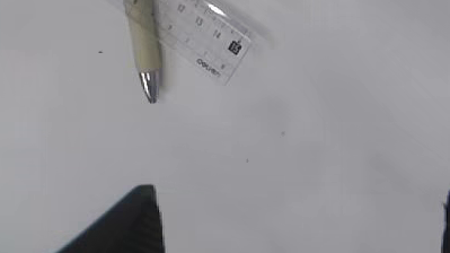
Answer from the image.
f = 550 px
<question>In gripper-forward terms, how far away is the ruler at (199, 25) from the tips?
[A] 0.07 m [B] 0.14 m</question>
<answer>[B]</answer>
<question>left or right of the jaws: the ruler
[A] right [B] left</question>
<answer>[B]</answer>
